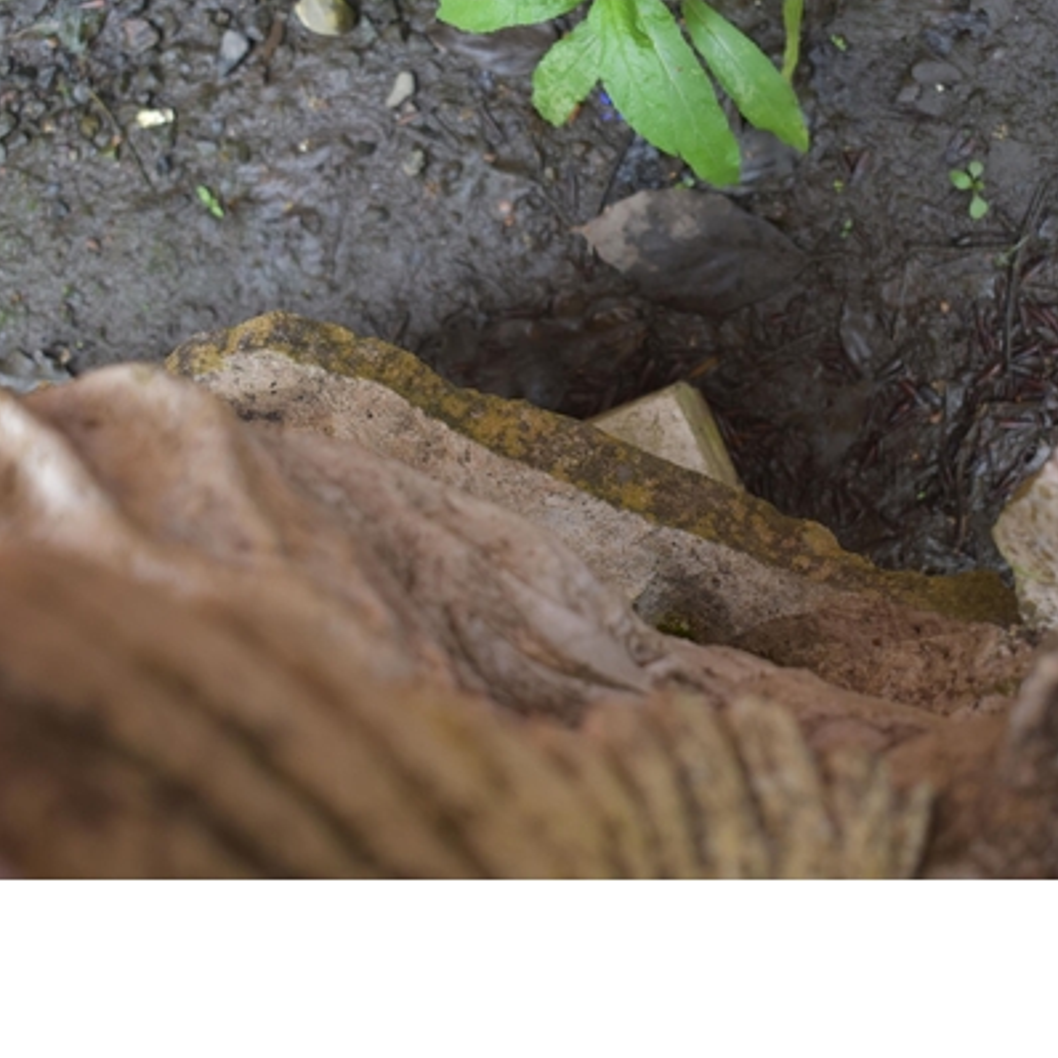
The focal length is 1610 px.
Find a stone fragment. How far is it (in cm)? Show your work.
Position in the image: (567, 482)
Endpoints: (184, 346), (1014, 618)
Size in pixels = sqrt((1014 - 184)^2 + (618 - 346)^2) = 873 px
Real size ≈ 25.4 cm
Depth = focal length * real size / size in pixels = 1610 * 25.4 / 873 = 46.8 cm
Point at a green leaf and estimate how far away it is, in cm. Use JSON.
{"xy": [663, 86], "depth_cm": 50.0}
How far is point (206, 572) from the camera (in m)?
0.317
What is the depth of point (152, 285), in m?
0.607
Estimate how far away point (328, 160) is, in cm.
60.5
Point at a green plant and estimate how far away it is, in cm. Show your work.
Position in the image: (655, 70)
Endpoints: (442, 3), (801, 115)
Size in pixels = sqrt((801 - 442)^2 + (115 - 3)^2) = 376 px
Real size ≈ 11.7 cm
Depth = focal length * real size / size in pixels = 1610 * 11.7 / 376 = 50.1 cm
